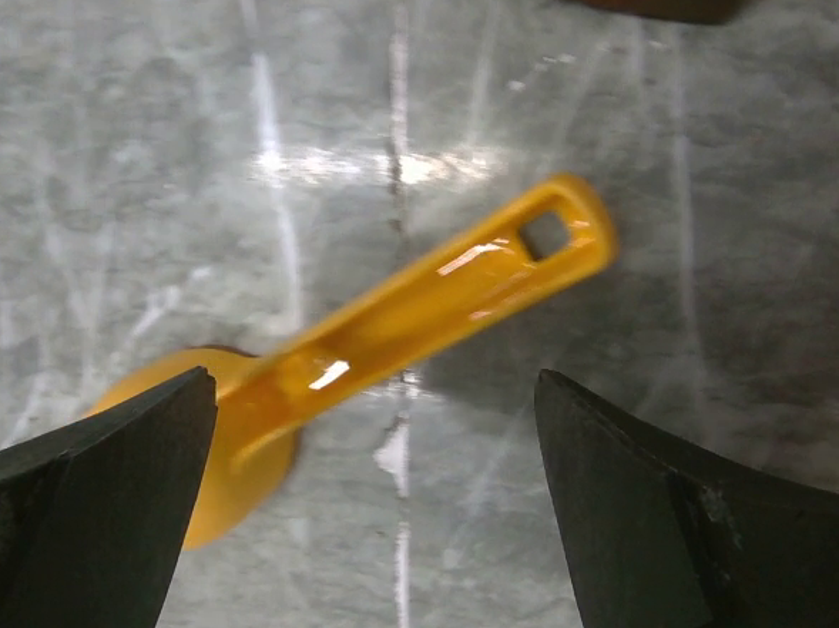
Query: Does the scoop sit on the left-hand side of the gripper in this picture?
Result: No.
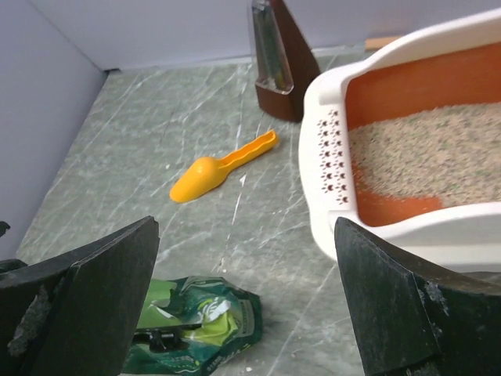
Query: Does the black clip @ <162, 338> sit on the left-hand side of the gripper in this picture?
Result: Yes.
